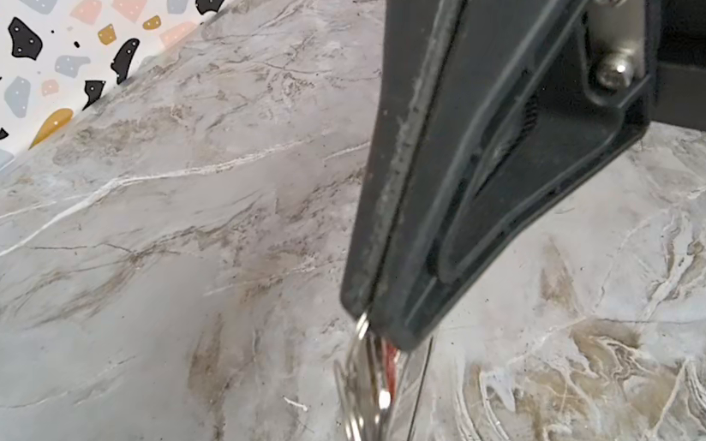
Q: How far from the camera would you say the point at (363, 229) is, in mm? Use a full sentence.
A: In camera coordinates, the point at (363, 229) has a depth of 94 millimetres.
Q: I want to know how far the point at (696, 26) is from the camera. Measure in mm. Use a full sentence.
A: The camera's distance to the point at (696, 26) comes out to 112 millimetres.
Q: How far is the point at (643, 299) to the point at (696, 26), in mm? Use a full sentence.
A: The estimated distance from the point at (696, 26) to the point at (643, 299) is 336 millimetres.
